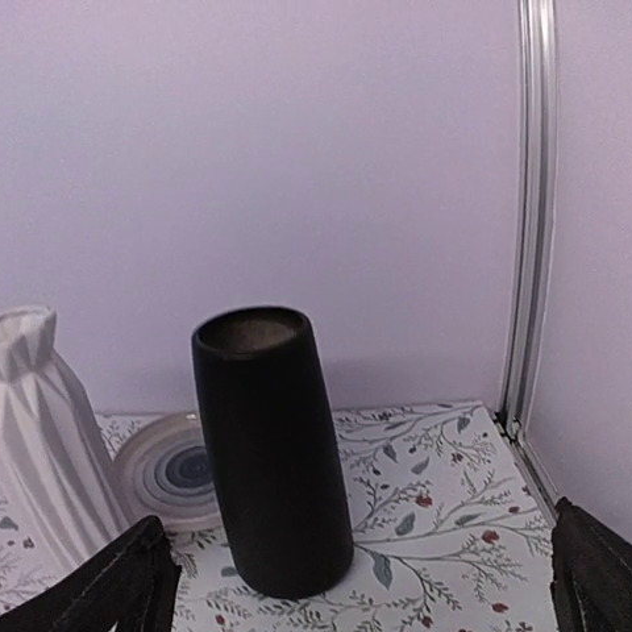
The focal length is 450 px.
Q: What's the horizontal offset of the white ribbed vase located at (42, 444) from the tool tip in this view?
A: left 6.8in
Q: How far does the arm still need to advance before the fingertips are even with the white ribbed vase located at (42, 444)?
A: approximately 3.4in
Q: Question for the scene: gripper goes 8.8in ahead in its facing direction — is the black vase located at (265, 411) still beyond it?
A: nope
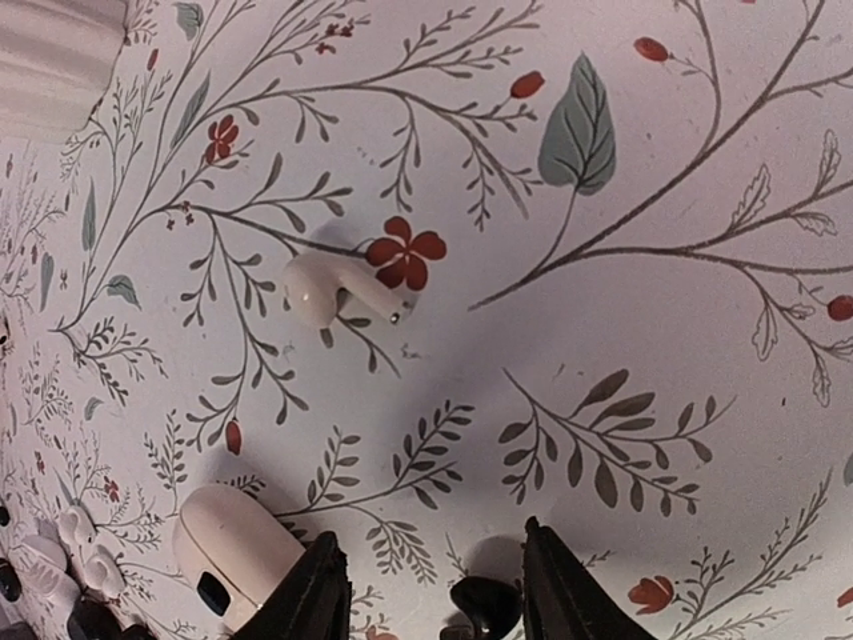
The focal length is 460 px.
Q: What's the horizontal offset of the white stemmed earbud located at (315, 276) from the tool tip in this view?
A: left 1.1in
Q: How far does the arm still need to advance before the fingertips are even with the white stemmed earbud located at (315, 276)?
A: approximately 1.3in
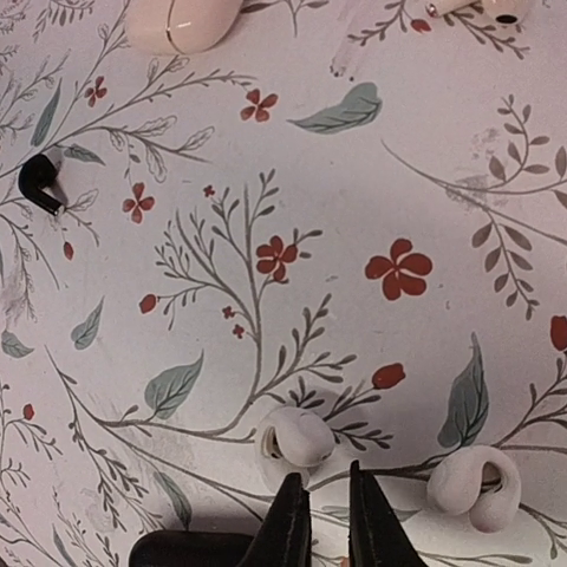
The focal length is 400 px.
Q: What's the horizontal offset of the black stemmed plastic earbud located at (39, 174) from the tool tip in this view?
A: left 4.8in
Q: How far does the arm still need to advance before the fingertips are even with the black stemmed plastic earbud located at (39, 174)?
A: approximately 3.2in
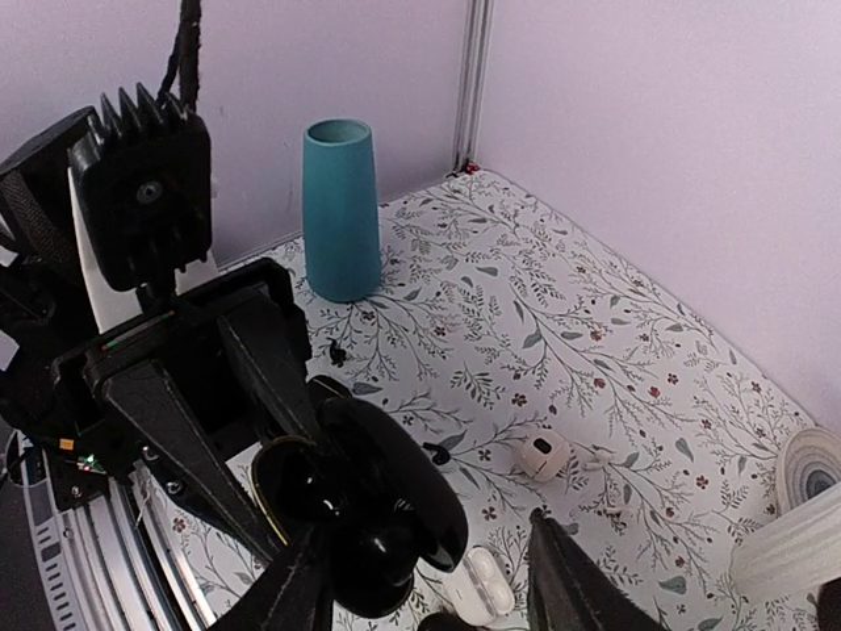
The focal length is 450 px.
Q: What's the horizontal offset of the teal vase located at (339, 178) from the tool tip in this view?
A: left 3.3in
Q: How far does the arm still need to advance before the fingertips are even with the teal vase located at (339, 178)?
A: approximately 15.6in
